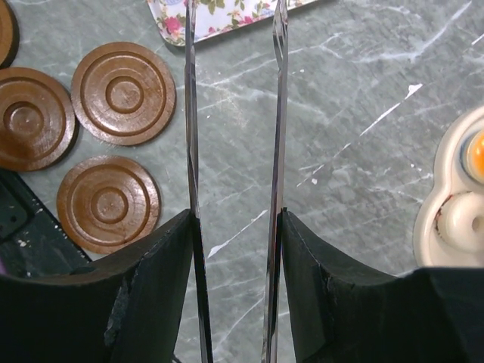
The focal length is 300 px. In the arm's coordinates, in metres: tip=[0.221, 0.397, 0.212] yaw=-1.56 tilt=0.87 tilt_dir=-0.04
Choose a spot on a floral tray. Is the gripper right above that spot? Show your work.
Floral tray: at (219, 17)
Spot straight below the gripper: (235, 194)
Offset right in the image ≈ -0.017 m
Offset up in the image ≈ 0.197 m
Image right, in the arm's axes = (cos(yaw), sin(yaw)) = (cos(-1.56), sin(-1.56)) = (0.011, -1.000)
Image up, in the arm's axes = (-sin(yaw), cos(yaw)) = (1.000, 0.011)
Move = offset right · image right + offset up · image up = -0.017 · (0.011, -1.000) + 0.197 · (1.000, 0.011) = (0.197, 0.019) m
Target = tip + move = (0.221, 0.397) + (0.197, 0.019) = (0.418, 0.416) m
Length of the move = √(0.197² + 0.019²) = 0.198 m
Lined up (within 0.02 m)? 0.198 ≥ 0.02, so no
